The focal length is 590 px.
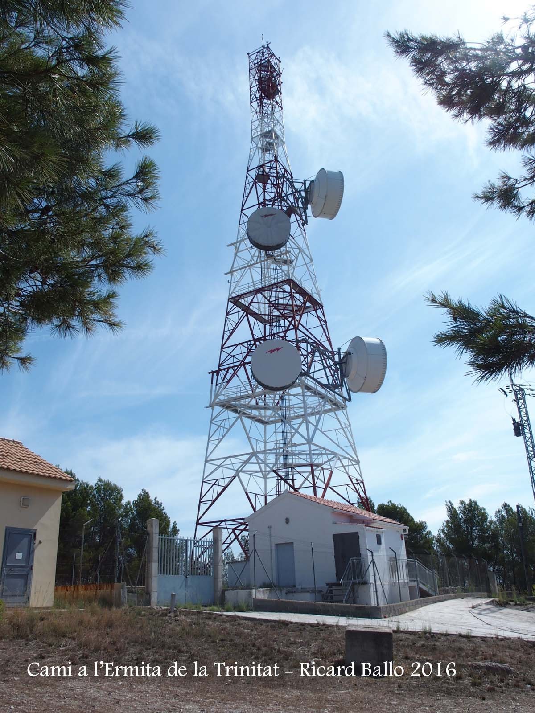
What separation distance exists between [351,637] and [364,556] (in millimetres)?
11302

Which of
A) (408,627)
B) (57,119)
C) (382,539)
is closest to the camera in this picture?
(57,119)

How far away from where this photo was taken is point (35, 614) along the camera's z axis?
1062cm

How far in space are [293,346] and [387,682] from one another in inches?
693

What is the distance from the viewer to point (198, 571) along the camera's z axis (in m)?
18.7

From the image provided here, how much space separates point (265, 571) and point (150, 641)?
40.3 feet

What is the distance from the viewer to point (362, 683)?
8.40 meters

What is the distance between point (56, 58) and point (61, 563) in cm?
3994

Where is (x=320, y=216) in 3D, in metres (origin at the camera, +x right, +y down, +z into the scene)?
(2.75, -7.30, 30.83)

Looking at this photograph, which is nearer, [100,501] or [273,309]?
[273,309]

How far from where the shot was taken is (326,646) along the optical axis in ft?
34.2

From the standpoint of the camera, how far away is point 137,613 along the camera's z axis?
13188 millimetres

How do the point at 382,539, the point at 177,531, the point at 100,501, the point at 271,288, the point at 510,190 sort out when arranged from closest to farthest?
the point at 510,190 < the point at 382,539 < the point at 271,288 < the point at 177,531 < the point at 100,501

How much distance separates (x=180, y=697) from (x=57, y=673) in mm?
1819

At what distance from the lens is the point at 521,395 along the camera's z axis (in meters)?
6.47

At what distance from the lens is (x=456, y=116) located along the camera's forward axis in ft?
23.2

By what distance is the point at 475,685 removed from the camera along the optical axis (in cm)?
843

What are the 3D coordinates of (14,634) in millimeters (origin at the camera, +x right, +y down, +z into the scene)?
(-3971, 4355, 9281)

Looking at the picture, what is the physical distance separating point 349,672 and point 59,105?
8482 mm

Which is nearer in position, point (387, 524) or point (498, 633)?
point (498, 633)

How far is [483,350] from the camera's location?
199 inches

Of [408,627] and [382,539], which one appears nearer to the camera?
[408,627]

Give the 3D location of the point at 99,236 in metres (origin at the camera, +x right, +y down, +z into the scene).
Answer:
(-2.20, -1.56, 7.73)
